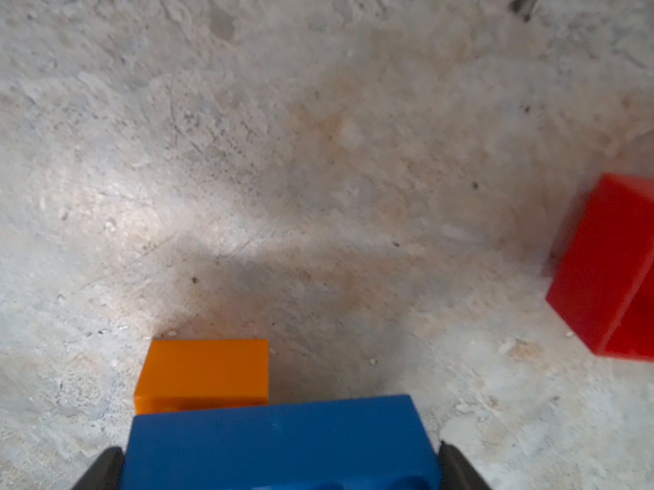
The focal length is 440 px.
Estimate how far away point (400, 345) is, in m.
0.12
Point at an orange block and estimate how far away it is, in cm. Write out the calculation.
Location: (196, 374)
Opposite edges: (139, 377), (267, 376)
Span in the image = sqrt((267 - 139)^2 + (377 - 376)^2) = 128 px
True span: about 3.1 cm
Distance from the camera = focal length * true span / span in the image = 440 * 3.1 / 128 = 10.7 cm
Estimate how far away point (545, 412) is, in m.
0.13
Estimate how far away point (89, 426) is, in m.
0.14
